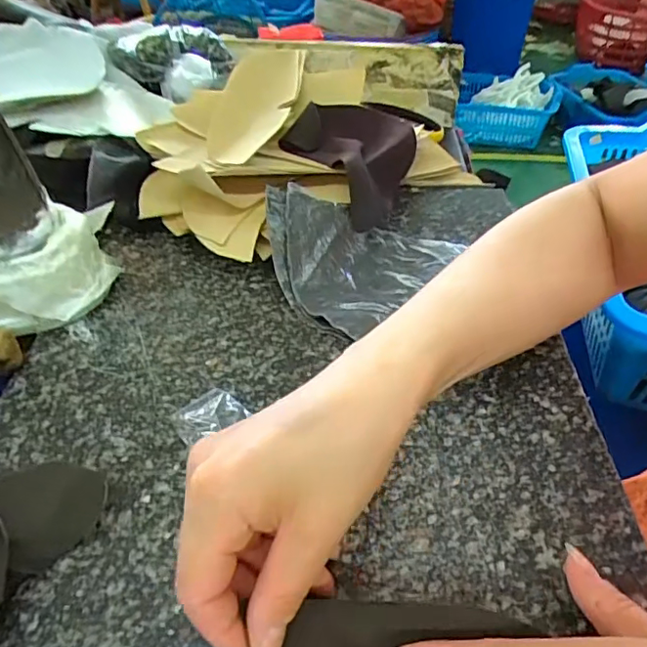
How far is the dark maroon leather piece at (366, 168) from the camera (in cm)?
46.0
